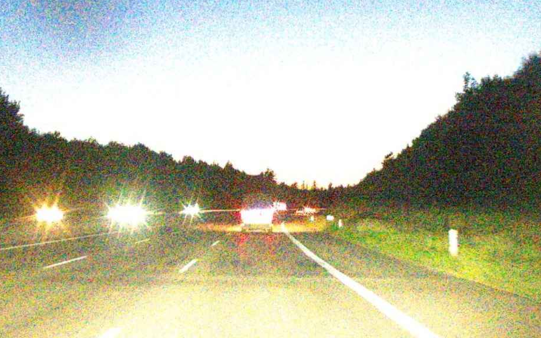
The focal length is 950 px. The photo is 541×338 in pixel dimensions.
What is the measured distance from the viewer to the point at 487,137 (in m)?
57.2

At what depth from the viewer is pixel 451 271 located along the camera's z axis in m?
23.5

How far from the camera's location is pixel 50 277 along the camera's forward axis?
64.1 feet

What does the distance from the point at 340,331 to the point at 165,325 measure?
2227 mm

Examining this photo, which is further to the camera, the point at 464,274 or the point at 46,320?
the point at 464,274

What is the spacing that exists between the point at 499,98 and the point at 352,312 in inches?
2031

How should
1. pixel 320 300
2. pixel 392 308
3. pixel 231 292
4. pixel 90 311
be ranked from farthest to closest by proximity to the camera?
pixel 231 292 > pixel 320 300 > pixel 392 308 > pixel 90 311

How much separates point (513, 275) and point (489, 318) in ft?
24.1

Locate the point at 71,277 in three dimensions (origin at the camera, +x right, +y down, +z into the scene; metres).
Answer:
(-4.14, 2.16, 19.62)

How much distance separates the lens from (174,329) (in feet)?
37.6

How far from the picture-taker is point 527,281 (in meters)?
18.8

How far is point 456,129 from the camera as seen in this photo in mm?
74323

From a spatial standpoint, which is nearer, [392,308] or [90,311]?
[90,311]

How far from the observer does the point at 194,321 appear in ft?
40.6

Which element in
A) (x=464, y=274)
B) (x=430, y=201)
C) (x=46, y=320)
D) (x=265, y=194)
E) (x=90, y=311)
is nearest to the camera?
(x=46, y=320)

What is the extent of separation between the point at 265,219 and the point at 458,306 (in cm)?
4467

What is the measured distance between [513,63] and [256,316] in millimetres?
51758

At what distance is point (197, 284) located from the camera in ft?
59.6

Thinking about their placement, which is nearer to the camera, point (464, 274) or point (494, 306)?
point (494, 306)

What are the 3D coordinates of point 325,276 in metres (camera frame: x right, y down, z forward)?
(1.26, 2.32, 21.46)

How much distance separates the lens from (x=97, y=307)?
13950mm

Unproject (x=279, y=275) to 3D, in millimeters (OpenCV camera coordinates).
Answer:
(212, 2295, 21341)

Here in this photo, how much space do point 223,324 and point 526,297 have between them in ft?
22.6
